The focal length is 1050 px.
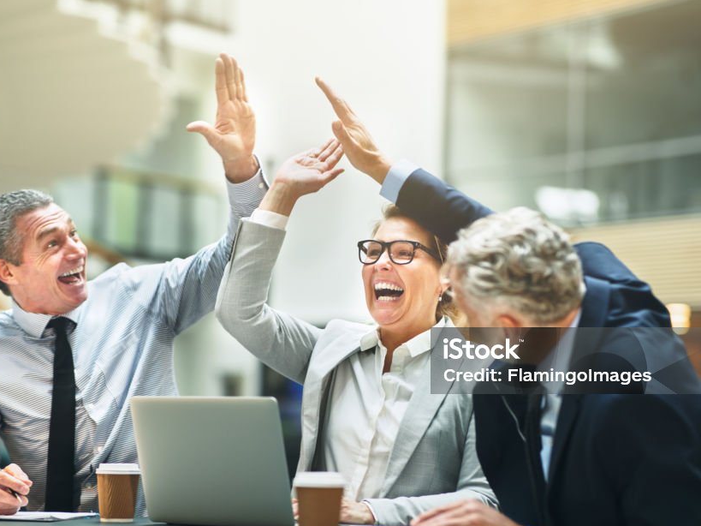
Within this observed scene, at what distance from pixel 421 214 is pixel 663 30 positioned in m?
8.01

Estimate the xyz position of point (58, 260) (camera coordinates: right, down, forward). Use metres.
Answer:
(-0.80, -0.01, 2.88)

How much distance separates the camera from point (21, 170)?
35.3 ft

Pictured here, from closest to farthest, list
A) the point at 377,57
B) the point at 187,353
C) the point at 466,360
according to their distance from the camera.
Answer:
1. the point at 466,360
2. the point at 377,57
3. the point at 187,353

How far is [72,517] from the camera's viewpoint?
2.45 m

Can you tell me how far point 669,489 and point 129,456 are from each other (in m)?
1.53

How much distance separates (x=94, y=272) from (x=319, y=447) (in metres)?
10.7

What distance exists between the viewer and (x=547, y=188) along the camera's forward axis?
10237 mm

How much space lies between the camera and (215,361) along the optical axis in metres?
15.6

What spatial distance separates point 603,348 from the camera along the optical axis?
2.05m

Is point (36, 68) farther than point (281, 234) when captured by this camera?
Yes

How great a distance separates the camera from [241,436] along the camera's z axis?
2.13 m

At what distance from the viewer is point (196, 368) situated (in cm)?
1562

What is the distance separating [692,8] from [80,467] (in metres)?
8.10

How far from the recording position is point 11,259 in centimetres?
289

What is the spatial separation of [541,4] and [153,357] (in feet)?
27.3

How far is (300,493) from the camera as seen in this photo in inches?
76.0

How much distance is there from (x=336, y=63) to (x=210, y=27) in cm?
145

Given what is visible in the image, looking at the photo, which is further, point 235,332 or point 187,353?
point 187,353

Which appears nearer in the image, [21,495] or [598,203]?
[21,495]

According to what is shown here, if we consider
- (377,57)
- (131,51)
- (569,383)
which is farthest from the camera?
(377,57)

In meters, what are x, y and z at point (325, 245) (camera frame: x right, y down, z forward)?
(-0.26, -0.18, 10.92)

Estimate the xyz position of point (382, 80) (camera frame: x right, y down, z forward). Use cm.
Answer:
(31, -180, 1038)
